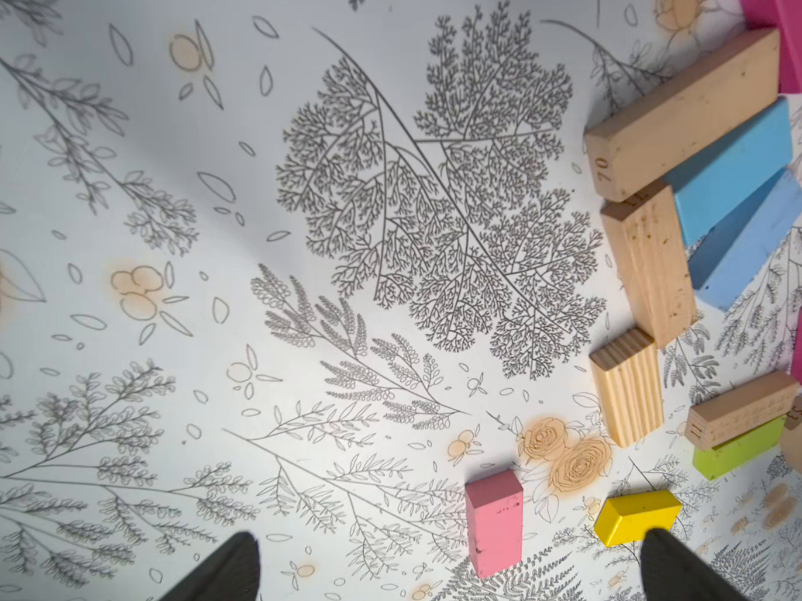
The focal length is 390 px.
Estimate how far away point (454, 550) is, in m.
0.236
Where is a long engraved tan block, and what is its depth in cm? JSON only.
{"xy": [713, 96], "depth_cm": 14.5}
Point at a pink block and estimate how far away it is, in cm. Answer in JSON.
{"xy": [495, 496], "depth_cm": 20.7}
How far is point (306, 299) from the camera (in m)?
0.143
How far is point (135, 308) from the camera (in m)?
0.126
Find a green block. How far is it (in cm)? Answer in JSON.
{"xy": [721, 459], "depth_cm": 26.4}
